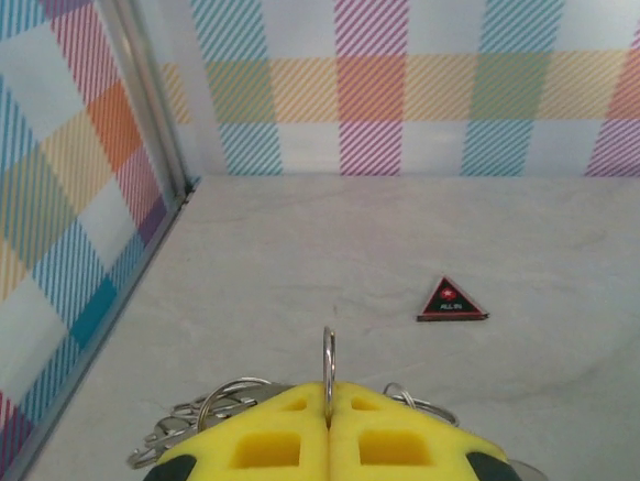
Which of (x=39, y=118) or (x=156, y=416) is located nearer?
(x=156, y=416)

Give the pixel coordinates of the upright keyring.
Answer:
(330,364)

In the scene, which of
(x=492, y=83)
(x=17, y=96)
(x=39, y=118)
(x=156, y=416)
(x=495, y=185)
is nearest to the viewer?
(x=156, y=416)

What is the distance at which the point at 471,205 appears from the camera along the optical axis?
56.0cm

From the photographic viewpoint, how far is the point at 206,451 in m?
0.07

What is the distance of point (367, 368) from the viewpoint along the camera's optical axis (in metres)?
0.39

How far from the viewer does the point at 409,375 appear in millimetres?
377

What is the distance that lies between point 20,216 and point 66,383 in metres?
0.18

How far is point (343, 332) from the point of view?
0.42m

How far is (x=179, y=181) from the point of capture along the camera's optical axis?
668 millimetres

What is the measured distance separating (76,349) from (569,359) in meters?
0.50

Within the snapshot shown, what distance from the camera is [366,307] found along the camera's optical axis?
0.44 m

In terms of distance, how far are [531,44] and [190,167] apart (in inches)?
19.51

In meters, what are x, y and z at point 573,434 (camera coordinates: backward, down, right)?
(-0.327, 0.150, 0.196)

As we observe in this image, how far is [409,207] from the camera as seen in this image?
56.5cm

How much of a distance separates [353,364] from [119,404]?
8.20 inches

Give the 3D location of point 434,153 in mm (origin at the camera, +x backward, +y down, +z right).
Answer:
(-612, -124, 163)

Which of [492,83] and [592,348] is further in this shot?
[492,83]
